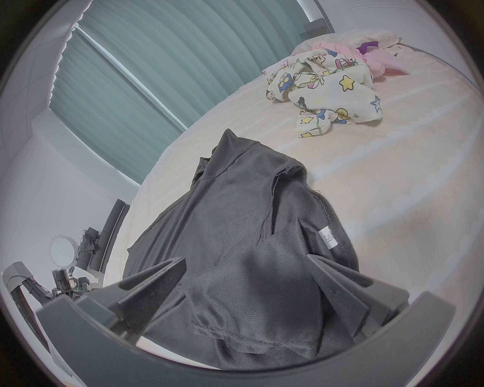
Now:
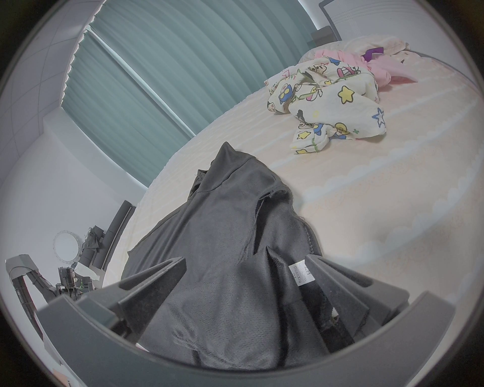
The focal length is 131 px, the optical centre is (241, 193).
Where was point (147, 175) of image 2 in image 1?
[139, 171]
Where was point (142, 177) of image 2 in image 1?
[134, 174]
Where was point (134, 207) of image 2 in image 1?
[128, 205]
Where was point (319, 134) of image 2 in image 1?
[323, 118]
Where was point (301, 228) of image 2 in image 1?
[315, 201]
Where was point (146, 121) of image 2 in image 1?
[136, 116]
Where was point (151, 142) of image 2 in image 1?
[142, 138]
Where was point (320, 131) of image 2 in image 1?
[323, 115]
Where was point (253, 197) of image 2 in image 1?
[264, 178]
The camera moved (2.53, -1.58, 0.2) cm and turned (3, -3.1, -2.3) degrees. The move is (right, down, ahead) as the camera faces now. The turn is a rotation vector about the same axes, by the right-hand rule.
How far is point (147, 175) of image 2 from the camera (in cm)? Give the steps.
Same point in image 1: (139, 171)
Lens distortion: too large to triangulate
Depth by eye ≈ 203.8 cm
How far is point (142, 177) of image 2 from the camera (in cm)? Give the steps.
Same point in image 1: (134, 174)
Lens distortion: too large to triangulate
Depth by eye ≈ 207.4 cm
